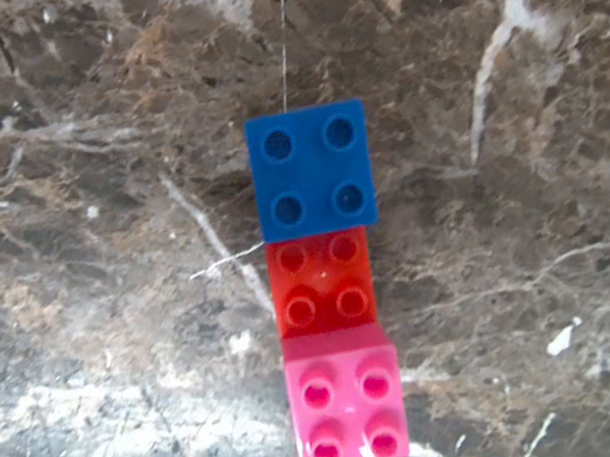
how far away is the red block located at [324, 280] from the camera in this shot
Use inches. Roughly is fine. Around 6 inches
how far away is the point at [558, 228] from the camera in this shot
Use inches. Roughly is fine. Around 7 inches
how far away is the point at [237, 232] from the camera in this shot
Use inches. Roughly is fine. Around 7 inches
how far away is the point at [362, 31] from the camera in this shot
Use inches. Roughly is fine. Around 7 inches
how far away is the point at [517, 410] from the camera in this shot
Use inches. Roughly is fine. Around 8 inches
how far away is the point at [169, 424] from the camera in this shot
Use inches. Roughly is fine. Around 7 inches
